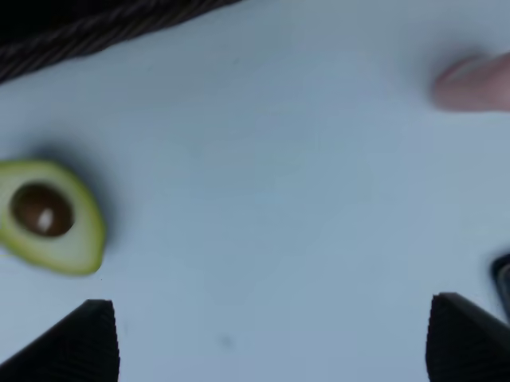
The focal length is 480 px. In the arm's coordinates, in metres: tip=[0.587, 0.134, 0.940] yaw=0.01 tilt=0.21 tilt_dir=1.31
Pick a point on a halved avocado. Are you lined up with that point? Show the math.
Halved avocado: at (52, 224)
Going straight down, the gripper lands at: (245, 174)
Error right in the picture ≈ -0.125 m
Error up in the picture ≈ -0.027 m
Picture right, in the arm's axes = (cos(yaw), sin(yaw)) = (cos(0.01), sin(0.01)) = (1.000, 0.010)
Picture up, in the arm's axes = (-sin(yaw), cos(yaw)) = (-0.010, 1.000)
Move = error right × picture right + error up × picture up = -0.125 × (1.000, 0.010) + (-0.027) × (-0.010, 1.000) = (-0.125, -0.028) m
Target = tip + move = (0.587, 0.134) + (-0.125, -0.028) = (0.462, 0.106) m
Distance to move = √((-0.125)² + (-0.028)²) = 0.128 m
Lined up (within 0.02 m)? 0.128 ≥ 0.02, so no
